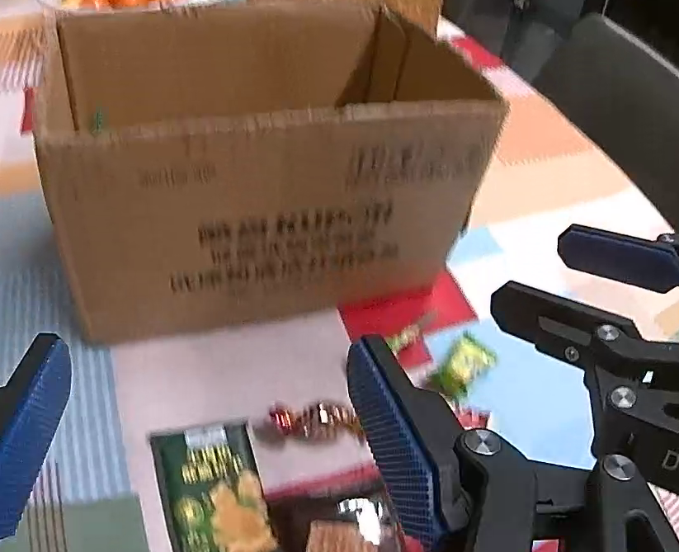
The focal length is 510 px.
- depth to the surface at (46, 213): 13.3 inches
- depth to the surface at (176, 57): 11.6 inches
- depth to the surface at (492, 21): 69.6 inches
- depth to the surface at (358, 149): 8.8 inches
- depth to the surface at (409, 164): 9.7 inches
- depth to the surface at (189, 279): 10.0 inches
